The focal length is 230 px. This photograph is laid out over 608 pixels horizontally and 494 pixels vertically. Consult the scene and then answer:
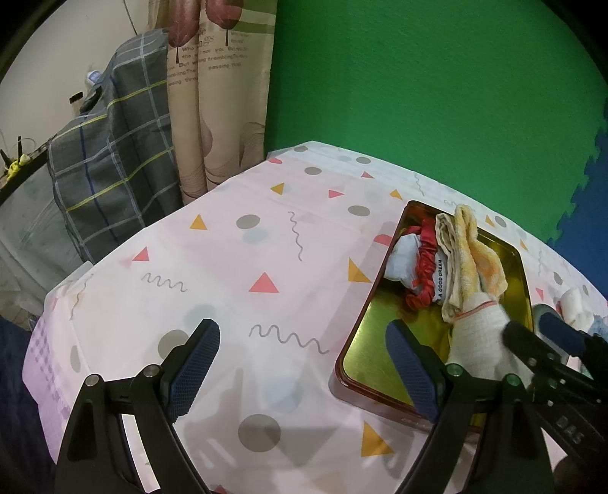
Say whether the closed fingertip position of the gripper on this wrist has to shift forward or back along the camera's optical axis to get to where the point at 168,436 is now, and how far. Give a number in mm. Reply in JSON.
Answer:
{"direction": "back", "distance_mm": 89}

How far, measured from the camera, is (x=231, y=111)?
37.5 cm

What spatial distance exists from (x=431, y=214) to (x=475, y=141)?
10.02 inches

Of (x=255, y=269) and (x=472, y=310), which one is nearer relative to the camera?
(x=472, y=310)

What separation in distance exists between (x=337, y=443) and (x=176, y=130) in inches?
20.75

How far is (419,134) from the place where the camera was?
1.263 feet

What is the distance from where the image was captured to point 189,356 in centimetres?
7.8

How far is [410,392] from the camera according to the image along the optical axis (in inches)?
3.00

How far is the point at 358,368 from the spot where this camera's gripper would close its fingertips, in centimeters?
8.6

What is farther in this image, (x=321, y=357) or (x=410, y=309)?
(x=410, y=309)

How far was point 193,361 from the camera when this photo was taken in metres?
0.080

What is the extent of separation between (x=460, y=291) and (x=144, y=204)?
2.380ft

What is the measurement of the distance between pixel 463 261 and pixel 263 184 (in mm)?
311

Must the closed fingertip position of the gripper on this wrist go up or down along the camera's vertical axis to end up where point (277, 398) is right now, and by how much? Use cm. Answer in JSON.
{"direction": "down", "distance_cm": 7.4}

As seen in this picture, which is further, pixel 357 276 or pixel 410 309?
pixel 357 276

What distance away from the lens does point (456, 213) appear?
20.5 centimetres

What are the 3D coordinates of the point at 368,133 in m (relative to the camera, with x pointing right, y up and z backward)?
(0.145, 0.277, -0.452)

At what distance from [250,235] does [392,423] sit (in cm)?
25.0

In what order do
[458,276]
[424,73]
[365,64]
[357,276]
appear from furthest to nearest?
[365,64]
[424,73]
[357,276]
[458,276]

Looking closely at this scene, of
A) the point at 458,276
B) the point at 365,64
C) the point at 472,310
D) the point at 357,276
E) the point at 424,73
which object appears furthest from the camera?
the point at 365,64

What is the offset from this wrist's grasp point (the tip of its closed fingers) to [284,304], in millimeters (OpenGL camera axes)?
(-17, -9, -87)

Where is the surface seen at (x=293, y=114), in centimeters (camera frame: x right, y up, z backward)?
(-2.4, 37.4, -53.1)

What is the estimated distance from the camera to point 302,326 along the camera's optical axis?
20.1 centimetres

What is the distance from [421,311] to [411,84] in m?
0.425

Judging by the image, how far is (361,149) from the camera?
48.4 cm

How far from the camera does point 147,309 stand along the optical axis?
0.664 ft

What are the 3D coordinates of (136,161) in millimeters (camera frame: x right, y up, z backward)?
(-460, 269, -491)
